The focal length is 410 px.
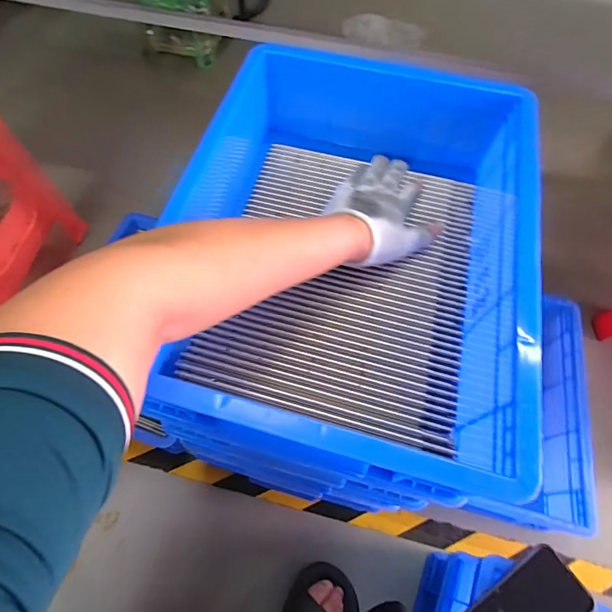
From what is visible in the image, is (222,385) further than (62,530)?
Yes

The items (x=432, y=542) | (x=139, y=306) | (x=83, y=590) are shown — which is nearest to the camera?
(x=139, y=306)

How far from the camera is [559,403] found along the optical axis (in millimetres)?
761

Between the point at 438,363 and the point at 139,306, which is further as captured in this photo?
the point at 438,363

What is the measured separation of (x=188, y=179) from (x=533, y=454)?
33.6cm

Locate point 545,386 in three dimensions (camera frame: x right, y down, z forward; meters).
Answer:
(0.435, 0.148, 0.798)

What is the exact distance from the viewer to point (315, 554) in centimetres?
68.1

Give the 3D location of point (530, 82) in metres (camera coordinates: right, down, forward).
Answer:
(0.862, -0.867, 1.664)

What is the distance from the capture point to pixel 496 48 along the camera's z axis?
166.7 cm

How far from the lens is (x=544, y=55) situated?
1.602 metres

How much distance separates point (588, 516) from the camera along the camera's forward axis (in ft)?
2.096

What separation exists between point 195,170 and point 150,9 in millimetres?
1121

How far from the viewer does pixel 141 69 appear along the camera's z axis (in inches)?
47.70

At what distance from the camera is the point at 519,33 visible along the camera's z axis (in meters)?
1.606

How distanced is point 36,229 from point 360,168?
2.153 feet

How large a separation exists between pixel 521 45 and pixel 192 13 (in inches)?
49.00

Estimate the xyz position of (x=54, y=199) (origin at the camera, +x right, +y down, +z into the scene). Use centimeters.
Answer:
(-52.4, -22.1, 81.5)

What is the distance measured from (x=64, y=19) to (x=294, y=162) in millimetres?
1484

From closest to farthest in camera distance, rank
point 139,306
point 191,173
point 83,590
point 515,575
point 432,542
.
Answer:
point 139,306 → point 191,173 → point 515,575 → point 83,590 → point 432,542

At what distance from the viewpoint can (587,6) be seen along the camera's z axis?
1452 mm

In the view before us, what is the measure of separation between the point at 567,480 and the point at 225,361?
2.079ft

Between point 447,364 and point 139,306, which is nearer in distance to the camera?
point 139,306

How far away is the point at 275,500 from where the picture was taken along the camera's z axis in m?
0.715
